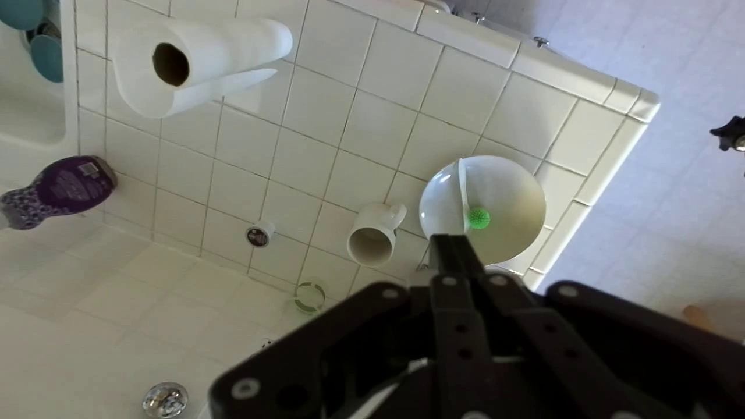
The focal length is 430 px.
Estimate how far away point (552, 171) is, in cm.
72.5
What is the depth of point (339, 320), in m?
0.11
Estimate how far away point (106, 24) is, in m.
0.74
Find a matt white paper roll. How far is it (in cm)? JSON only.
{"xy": [238, 43], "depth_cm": 53.4}
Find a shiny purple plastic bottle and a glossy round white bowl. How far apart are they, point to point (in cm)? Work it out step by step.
Shiny purple plastic bottle: at (78, 185), depth ≈ 80.3 cm
Glossy round white bowl: at (514, 186), depth ≈ 72.5 cm
Offset across the image ≈ 79.4 cm
Depth offset = 80.3 − 72.5 = 7.8 cm
Distance = √(offset across the image² + depth offset²) = √(79.4² + 7.8²) = 79.8 cm
